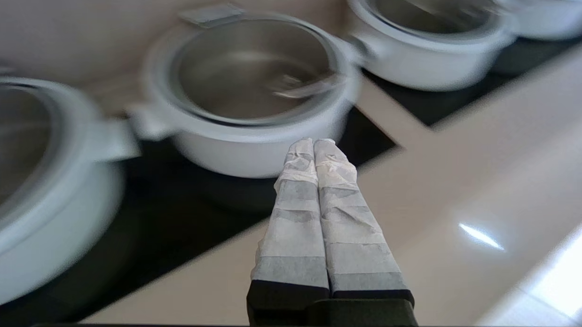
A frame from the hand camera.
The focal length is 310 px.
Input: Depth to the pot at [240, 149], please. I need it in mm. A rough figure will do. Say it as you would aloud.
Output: four hundred forty-one millimetres
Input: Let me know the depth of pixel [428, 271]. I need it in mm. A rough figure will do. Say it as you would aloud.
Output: four hundred fifty-five millimetres
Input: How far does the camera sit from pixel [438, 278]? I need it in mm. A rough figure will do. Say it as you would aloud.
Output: four hundred fifty millimetres
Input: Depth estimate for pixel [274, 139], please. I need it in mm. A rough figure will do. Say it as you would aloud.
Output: four hundred sixteen millimetres
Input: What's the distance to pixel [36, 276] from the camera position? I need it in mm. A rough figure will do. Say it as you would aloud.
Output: three hundred eighty-three millimetres
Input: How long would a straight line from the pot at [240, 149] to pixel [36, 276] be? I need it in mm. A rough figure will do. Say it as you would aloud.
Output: three hundred five millimetres
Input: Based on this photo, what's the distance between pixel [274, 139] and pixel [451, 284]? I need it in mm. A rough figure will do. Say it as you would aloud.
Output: three hundred thirty millimetres
